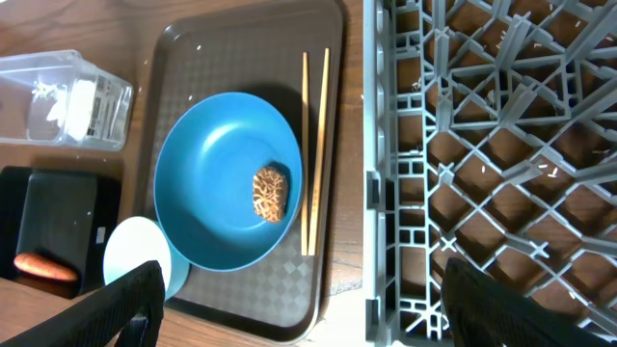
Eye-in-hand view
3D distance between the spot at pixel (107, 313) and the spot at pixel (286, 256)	30.9 cm
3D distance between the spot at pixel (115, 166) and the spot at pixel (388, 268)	44.7 cm
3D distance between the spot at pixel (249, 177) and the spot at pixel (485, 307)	33.9 cm
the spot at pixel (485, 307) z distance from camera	7.6 cm
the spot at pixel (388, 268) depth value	29.7 cm
